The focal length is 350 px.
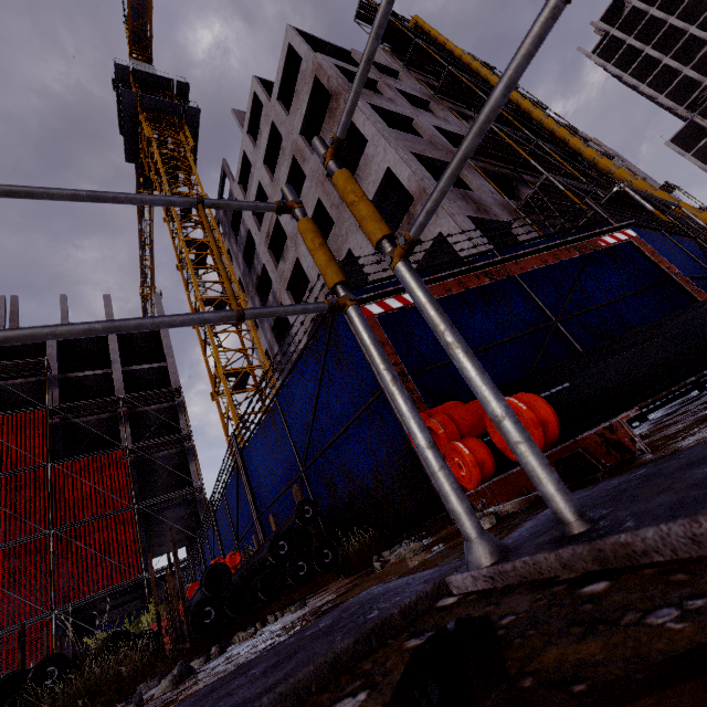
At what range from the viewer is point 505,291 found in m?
3.97

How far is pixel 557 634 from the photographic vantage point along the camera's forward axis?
0.43m

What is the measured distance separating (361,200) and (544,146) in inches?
801

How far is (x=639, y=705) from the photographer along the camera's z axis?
0.77ft

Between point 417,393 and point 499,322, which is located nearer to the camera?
point 417,393

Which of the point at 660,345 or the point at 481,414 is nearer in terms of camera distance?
the point at 660,345

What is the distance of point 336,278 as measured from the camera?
45.6 inches

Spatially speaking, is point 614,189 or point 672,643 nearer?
point 672,643

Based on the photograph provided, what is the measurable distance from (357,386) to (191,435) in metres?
26.5

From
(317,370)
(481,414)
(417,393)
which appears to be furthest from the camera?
(317,370)

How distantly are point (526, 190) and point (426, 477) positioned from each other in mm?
18878

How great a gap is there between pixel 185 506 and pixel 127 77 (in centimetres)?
3483

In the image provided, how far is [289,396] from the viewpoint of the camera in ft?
15.5

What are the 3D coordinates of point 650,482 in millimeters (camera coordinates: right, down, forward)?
(634, 275, 756)

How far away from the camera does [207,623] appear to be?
2355 millimetres

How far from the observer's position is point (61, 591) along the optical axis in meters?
18.5

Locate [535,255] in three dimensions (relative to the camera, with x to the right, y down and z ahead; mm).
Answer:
(1947, -1047, 3787)

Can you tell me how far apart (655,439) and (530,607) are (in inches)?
59.7

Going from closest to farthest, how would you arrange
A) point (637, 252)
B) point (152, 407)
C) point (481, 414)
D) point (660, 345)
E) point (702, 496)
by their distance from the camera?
1. point (702, 496)
2. point (660, 345)
3. point (481, 414)
4. point (637, 252)
5. point (152, 407)

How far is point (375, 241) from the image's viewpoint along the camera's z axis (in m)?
1.03

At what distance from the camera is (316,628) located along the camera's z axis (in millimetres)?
1065

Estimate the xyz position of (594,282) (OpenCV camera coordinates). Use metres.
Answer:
(2.87, -0.85, 4.20)

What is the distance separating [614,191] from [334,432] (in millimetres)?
8745
